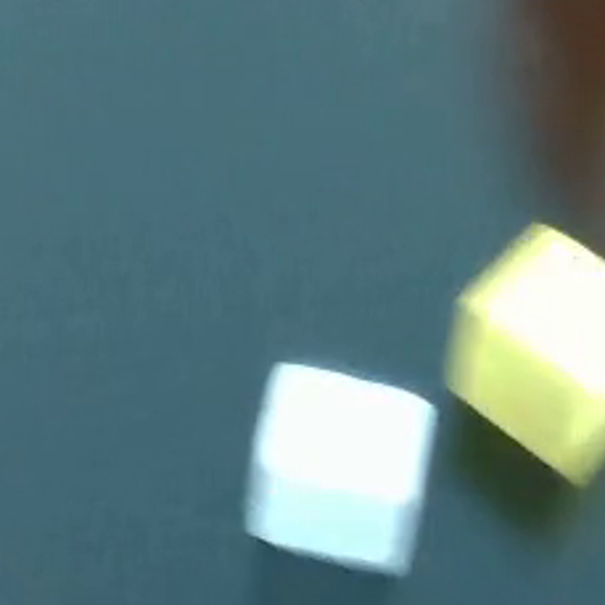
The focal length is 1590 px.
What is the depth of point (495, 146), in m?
0.465
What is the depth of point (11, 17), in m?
0.490
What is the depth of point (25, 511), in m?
0.371
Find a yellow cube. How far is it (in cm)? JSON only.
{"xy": [564, 344], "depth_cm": 37.1}
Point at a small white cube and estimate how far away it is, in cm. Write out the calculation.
Location: (339, 455)
Endpoints: (321, 555), (356, 378)
Apparent span = √((356 - 321)² + (555 - 378)²) = 180 px
Physical span ≈ 4.2 cm
Distance from the camera = focal length · physical span / apparent span = 1590 · 4.2 / 180 = 37.1 cm
